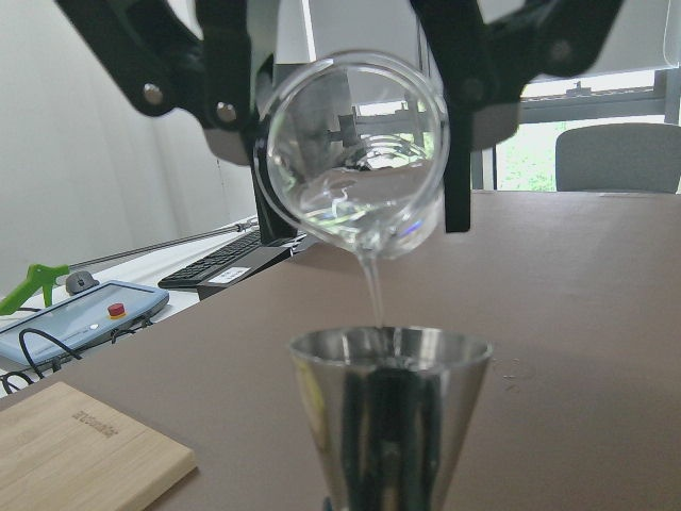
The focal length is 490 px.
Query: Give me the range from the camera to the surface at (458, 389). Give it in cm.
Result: 9.6 centimeters
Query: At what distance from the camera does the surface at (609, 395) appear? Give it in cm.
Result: 43.8 centimeters
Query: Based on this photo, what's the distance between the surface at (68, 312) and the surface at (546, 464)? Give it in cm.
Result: 96.8 centimeters
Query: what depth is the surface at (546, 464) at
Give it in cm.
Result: 37.2 centimeters
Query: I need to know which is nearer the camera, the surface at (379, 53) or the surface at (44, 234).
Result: The surface at (379, 53)
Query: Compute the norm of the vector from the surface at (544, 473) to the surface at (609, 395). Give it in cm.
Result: 12.1 centimeters
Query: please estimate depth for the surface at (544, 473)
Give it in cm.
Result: 36.5 centimeters
